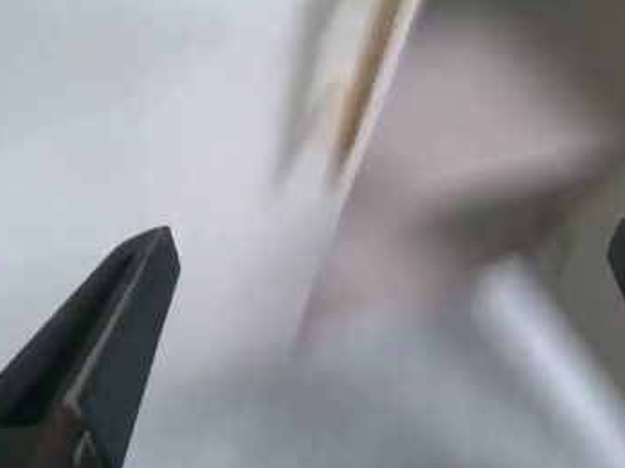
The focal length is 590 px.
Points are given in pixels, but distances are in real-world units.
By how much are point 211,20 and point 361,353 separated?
2.284ft

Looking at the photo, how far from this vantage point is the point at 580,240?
2.616 feet

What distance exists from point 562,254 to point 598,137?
227 mm

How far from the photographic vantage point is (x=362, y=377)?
0.885m

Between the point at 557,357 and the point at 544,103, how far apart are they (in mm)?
506

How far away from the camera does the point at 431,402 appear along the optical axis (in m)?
0.880

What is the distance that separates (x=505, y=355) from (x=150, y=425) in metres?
0.561

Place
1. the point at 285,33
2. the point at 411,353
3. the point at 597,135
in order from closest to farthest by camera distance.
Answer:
1. the point at 285,33
2. the point at 597,135
3. the point at 411,353

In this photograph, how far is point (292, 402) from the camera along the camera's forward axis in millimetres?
846

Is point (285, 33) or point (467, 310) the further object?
point (467, 310)

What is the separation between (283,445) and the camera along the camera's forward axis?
81.1 centimetres

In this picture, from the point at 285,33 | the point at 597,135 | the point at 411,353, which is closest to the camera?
the point at 285,33

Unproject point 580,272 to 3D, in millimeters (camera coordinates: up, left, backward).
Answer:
(-55, -383, -811)

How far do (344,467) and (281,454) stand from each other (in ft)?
0.296

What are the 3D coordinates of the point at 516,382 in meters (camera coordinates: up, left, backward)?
(-0.241, -0.331, -0.921)

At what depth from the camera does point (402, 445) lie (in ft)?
2.739

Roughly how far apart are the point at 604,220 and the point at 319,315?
433 millimetres

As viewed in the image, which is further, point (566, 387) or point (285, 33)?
point (566, 387)

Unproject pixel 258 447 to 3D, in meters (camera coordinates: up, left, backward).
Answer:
(-0.296, 0.074, -0.803)

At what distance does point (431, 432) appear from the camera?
33.54 inches

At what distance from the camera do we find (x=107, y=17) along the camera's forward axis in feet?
0.852

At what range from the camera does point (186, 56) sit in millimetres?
297
